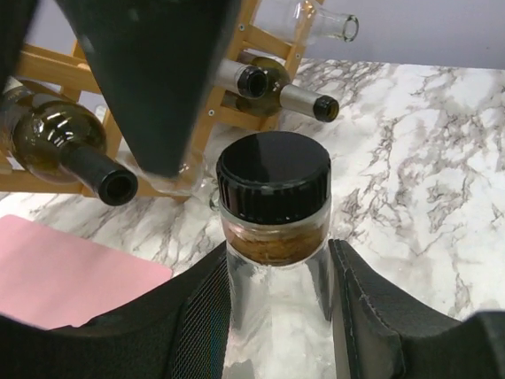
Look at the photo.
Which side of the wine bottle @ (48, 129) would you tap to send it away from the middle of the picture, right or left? right
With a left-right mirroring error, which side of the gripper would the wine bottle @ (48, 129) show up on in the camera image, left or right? right
